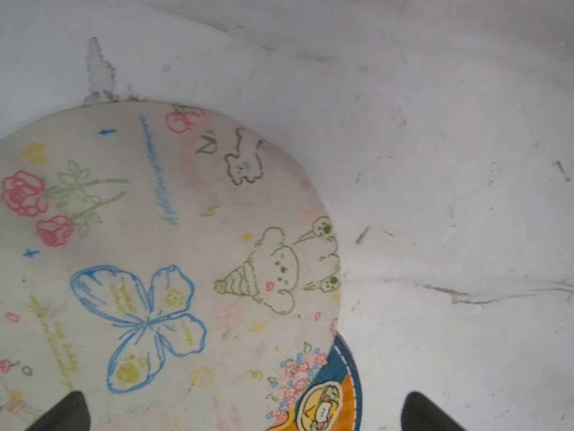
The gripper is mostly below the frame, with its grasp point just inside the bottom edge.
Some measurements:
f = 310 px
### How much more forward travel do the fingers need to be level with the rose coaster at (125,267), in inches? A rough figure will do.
2 inches

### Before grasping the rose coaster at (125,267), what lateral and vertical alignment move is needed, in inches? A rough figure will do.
left: 2 inches / up: 1 inch

